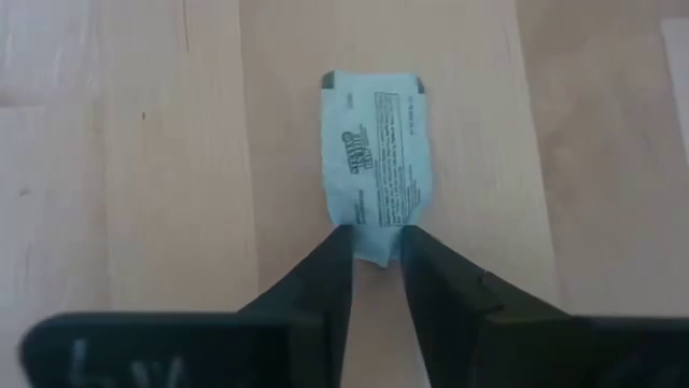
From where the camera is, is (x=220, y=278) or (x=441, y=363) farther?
(x=220, y=278)

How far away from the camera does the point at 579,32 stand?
10.5cm

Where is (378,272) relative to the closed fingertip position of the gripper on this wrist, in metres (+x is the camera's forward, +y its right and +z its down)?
(-0.011, -0.001, 0.003)

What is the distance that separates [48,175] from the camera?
101 mm

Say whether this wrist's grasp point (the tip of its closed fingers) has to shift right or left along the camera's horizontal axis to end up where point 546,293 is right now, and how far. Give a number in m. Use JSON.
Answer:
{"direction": "right", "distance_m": 0.048}

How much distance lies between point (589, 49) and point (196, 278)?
0.444ft

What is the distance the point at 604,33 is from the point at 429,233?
3.20 inches

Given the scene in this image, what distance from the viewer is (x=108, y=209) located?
0.101 metres

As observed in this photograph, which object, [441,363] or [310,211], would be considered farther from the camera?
[310,211]

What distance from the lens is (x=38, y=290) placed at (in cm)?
9.9

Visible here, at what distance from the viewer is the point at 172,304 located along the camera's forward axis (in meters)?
0.100

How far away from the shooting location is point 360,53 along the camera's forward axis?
104mm

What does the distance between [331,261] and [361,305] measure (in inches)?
0.96

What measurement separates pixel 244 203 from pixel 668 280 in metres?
0.126

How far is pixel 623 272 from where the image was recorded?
102mm

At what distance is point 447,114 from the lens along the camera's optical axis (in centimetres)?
10.4

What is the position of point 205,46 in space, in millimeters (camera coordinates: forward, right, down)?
(104, -41, -44)

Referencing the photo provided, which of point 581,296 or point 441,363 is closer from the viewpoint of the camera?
point 441,363

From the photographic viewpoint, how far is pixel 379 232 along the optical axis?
97 millimetres

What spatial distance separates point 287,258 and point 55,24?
0.324 ft

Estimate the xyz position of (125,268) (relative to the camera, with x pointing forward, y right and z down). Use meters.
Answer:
(0.100, -0.063, 0.022)

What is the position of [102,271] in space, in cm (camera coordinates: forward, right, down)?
(10.0, -6.9, 2.2)

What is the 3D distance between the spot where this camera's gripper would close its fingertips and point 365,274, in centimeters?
1.3

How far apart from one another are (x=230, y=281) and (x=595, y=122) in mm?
117

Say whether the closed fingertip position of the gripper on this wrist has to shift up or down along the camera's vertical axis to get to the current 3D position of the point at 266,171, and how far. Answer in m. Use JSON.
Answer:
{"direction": "up", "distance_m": 0.025}
